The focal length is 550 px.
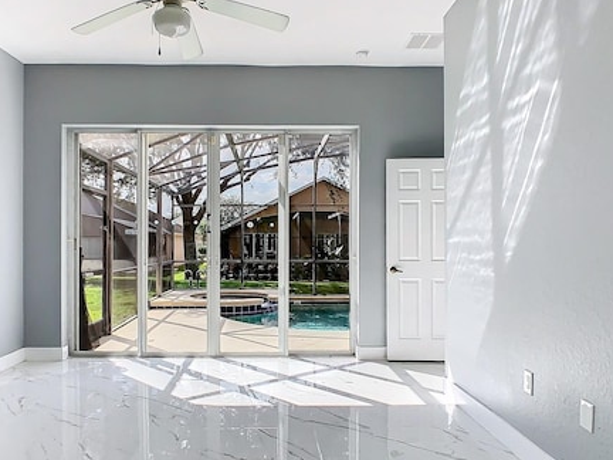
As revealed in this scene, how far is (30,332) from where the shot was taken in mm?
4823

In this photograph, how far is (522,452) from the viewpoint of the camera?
2.76 m

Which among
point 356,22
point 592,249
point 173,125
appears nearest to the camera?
point 592,249

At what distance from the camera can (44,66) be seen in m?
4.92

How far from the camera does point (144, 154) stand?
5.18m

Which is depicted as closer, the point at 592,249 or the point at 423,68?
the point at 592,249

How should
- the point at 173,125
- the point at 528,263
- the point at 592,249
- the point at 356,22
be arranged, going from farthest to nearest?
the point at 173,125 → the point at 356,22 → the point at 528,263 → the point at 592,249

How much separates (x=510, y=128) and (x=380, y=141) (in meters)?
2.25

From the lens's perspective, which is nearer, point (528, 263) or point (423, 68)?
point (528, 263)

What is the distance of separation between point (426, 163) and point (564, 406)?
301 centimetres

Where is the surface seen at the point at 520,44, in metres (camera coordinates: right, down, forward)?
(1.07, -0.93, 2.89)

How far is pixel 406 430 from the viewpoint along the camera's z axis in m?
3.16

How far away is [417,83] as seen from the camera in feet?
17.2

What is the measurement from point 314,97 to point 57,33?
2233mm

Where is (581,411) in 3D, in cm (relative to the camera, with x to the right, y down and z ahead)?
(112, 74, 227)

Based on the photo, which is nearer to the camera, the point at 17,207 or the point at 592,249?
the point at 592,249

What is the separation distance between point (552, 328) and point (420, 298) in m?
2.54

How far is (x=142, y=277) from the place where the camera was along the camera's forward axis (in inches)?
202

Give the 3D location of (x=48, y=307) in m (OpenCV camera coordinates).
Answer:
(-2.37, 0.71, 4.85)

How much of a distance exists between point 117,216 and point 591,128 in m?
4.22

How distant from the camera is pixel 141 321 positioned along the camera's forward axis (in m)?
5.13

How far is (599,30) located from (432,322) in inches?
129

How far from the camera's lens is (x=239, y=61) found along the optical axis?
4962 mm
